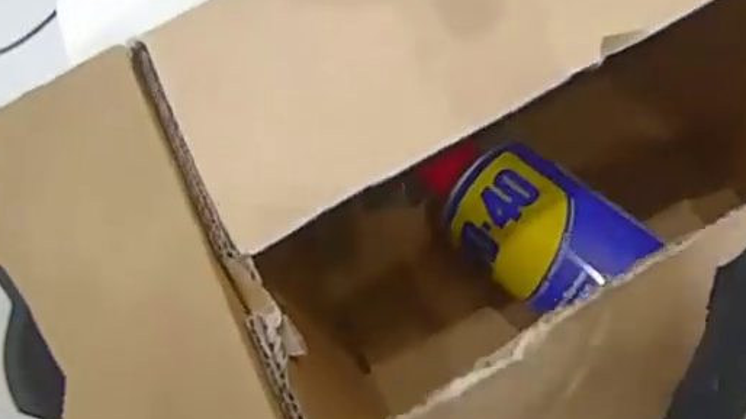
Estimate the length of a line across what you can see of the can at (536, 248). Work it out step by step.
Physical span: about 6.1 cm
Opposite edges: (506, 292), (582, 183)
Span in pixels = sqrt((582 - 506)^2 + (292 - 183)^2) = 133 px
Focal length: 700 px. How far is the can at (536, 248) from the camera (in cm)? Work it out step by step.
Distance from the camera = focal length * physical span / span in pixels = 700 * 6.1 / 133 = 32.1 cm
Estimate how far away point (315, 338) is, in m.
0.291
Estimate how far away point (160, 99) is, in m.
0.286
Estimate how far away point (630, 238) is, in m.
0.303
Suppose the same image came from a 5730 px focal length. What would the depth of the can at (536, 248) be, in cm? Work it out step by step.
Distance from the camera = focal length * physical span / span in pixels = 5730 * 6.1 / 133 = 262.8 cm
